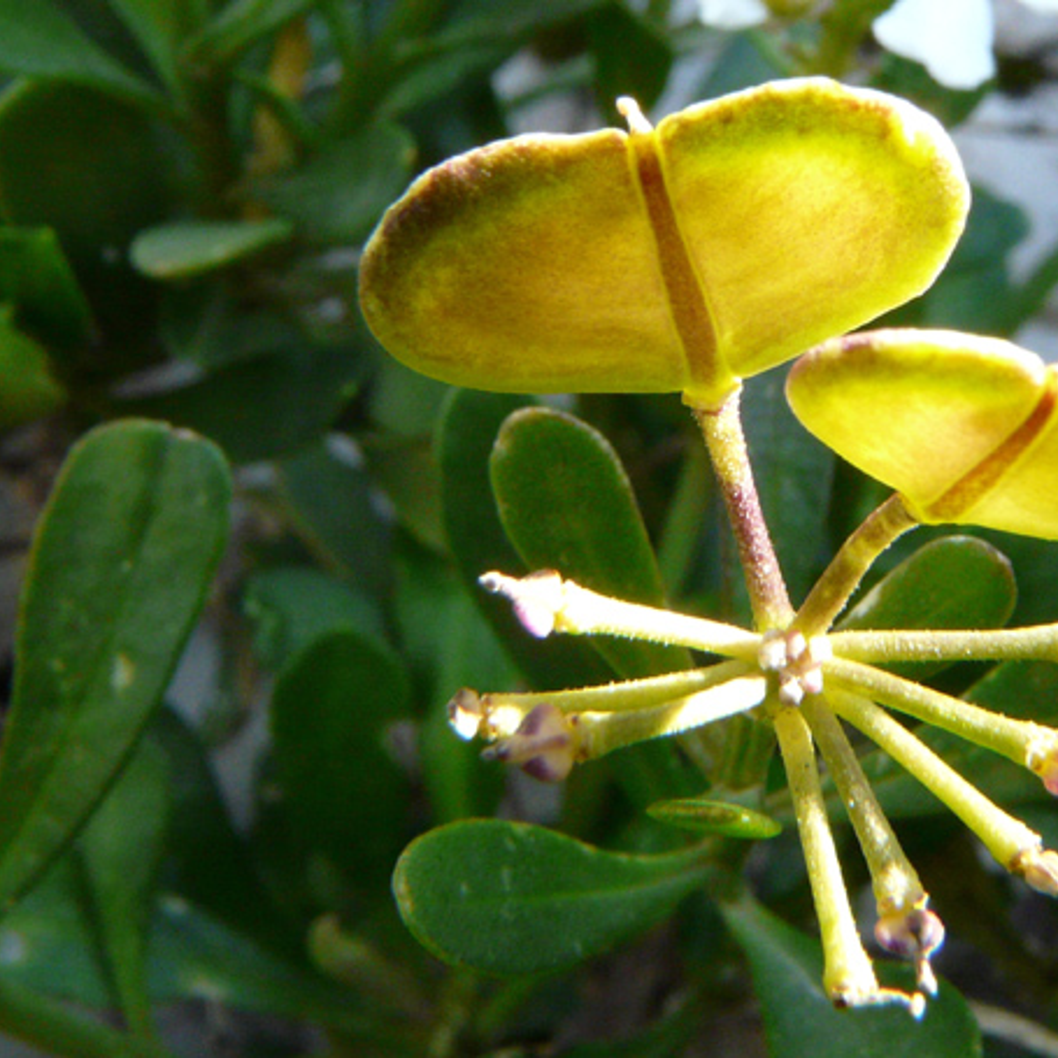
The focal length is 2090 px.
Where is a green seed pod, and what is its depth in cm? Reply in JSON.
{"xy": [668, 242], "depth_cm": 5.1}
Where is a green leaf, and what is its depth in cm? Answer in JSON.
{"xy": [94, 645], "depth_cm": 7.1}
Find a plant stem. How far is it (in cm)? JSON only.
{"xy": [824, 866], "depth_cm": 5.1}
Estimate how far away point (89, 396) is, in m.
0.095
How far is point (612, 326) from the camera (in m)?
0.053
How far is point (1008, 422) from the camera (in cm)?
4.8
